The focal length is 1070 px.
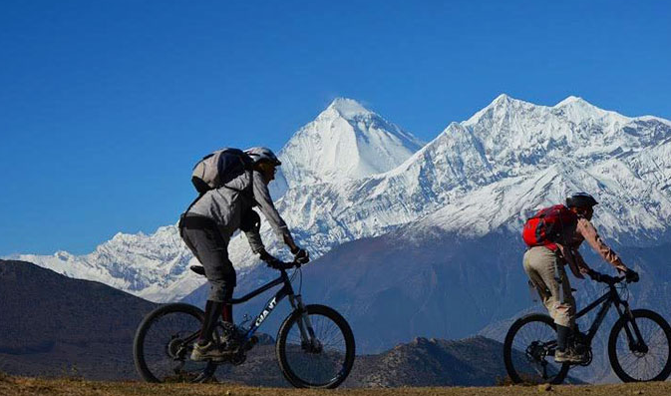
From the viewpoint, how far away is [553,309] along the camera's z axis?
19.6 meters

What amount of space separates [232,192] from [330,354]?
10.9 ft

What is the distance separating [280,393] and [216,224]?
9.12 ft

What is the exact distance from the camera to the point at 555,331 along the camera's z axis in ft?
65.2

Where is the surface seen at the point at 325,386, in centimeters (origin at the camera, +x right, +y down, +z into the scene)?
(-16, 311, 1775)

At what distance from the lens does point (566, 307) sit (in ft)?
63.8

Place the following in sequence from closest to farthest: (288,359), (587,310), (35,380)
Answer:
(35,380)
(288,359)
(587,310)

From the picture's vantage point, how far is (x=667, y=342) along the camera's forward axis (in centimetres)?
2112

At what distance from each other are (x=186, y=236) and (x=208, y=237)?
395mm

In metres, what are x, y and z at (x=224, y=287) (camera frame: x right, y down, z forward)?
(-1.72, 1.39, 16.69)

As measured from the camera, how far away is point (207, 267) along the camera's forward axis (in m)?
16.7

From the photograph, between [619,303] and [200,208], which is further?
[619,303]

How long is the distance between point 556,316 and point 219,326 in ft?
21.0

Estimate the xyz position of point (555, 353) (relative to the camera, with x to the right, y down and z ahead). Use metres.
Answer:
(4.06, 2.86, 19.75)

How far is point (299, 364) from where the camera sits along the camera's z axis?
17863 mm

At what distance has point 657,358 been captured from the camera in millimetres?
21249

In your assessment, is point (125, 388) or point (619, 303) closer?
point (125, 388)

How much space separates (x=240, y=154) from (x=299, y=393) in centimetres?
386

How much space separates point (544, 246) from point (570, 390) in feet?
8.57

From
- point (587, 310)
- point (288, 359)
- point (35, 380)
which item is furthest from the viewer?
point (587, 310)

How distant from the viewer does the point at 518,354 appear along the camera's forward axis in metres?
20.0

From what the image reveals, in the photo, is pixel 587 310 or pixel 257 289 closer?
pixel 257 289

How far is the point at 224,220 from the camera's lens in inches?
657
